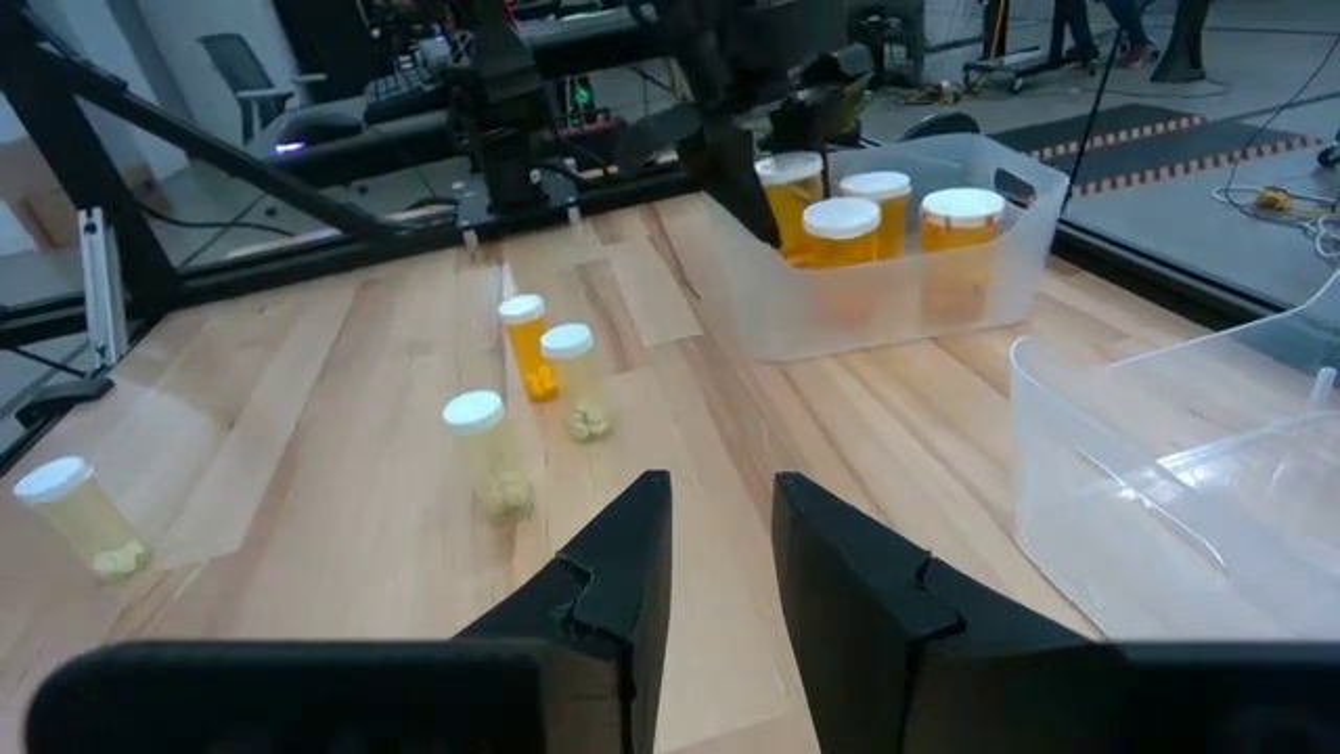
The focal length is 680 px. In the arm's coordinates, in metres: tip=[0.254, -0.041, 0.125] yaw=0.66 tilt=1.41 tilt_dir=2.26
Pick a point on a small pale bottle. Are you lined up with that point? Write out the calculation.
Small pale bottle: pixel (57, 491)
Spot straight below the gripper: below the image
Gap right in the image: about -0.296 m
Gap up in the image: about 0.144 m
Image right, in the arm's axes = (cos(yaw), sin(yaw)) = (cos(0.66), sin(0.66)) = (0.790, 0.613)
Image up, in the arm's axes = (-sin(yaw), cos(yaw)) = (-0.613, 0.790)
Move = gap right * image right + gap up * image up = -0.296 * (0.790, 0.613) + 0.144 * (-0.613, 0.790) = (-0.322, -0.068) m
New position = tip + move = (0.254, -0.041) + (-0.322, -0.068) = (-0.068, -0.109) m
Length of the move = sqrt((-0.322)^2 + (-0.068)^2) = 0.329 m
Lined up (within 0.02 m)? 0.329 >= 0.02, so no
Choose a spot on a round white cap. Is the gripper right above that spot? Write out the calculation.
Round white cap: pixel (472, 415)
Spot straight below the gripper: below the image
Gap right in the image: about -0.107 m
Gap up in the image: about 0.156 m
Image right, in the arm's axes = (cos(yaw), sin(yaw)) = (cos(0.66), sin(0.66)) = (0.790, 0.613)
Image up, in the arm's axes = (-sin(yaw), cos(yaw)) = (-0.613, 0.790)
Move = gap right * image right + gap up * image up = -0.107 * (0.790, 0.613) + 0.156 * (-0.613, 0.790) = (-0.180, 0.058) m
New position = tip + move = (0.254, -0.041) + (-0.180, 0.058) = (0.074, 0.017) m
Length of the move = sqrt((-0.180)^2 + 0.058^2) = 0.189 m
Lined up (within 0.02 m)? 0.189 >= 0.02, so no
